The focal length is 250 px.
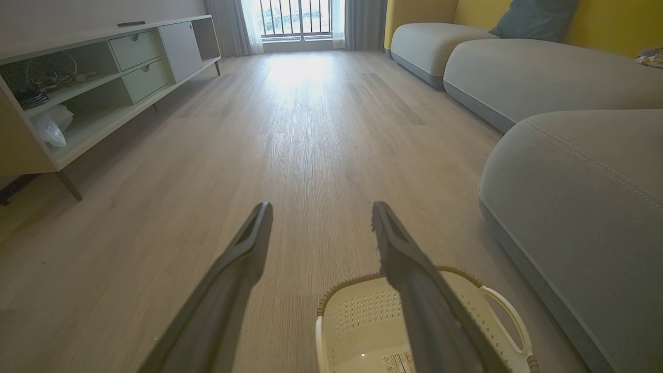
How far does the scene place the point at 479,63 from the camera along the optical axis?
1.253 meters

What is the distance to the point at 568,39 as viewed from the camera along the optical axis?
1263 millimetres

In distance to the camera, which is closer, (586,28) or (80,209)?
(80,209)

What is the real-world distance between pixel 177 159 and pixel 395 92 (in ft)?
4.666

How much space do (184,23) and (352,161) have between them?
1481 mm

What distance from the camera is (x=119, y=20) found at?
4.861ft

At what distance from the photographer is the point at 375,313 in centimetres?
49.8

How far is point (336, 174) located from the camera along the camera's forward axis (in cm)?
98.8

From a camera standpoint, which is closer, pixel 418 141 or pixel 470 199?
pixel 470 199

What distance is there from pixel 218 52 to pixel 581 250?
260.2cm

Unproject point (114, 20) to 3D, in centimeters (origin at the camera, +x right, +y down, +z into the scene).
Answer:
(-127.3, -94.9, 143.6)

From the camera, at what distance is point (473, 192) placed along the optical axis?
874 mm

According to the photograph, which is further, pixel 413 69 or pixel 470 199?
pixel 413 69

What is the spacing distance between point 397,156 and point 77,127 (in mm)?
1340

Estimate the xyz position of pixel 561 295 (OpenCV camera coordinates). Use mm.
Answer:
(418, 207, 435)

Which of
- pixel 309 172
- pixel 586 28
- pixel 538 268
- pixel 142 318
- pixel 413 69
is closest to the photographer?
pixel 538 268

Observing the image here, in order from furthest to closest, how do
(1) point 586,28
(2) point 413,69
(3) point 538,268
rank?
(2) point 413,69 > (1) point 586,28 > (3) point 538,268

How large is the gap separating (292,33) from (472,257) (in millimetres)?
3423

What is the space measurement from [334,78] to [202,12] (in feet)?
5.862

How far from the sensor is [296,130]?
1.334 metres

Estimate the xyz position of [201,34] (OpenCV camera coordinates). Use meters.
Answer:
(-0.996, -1.133, 1.946)

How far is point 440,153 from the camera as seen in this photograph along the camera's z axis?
1089mm

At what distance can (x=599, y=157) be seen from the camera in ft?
1.308
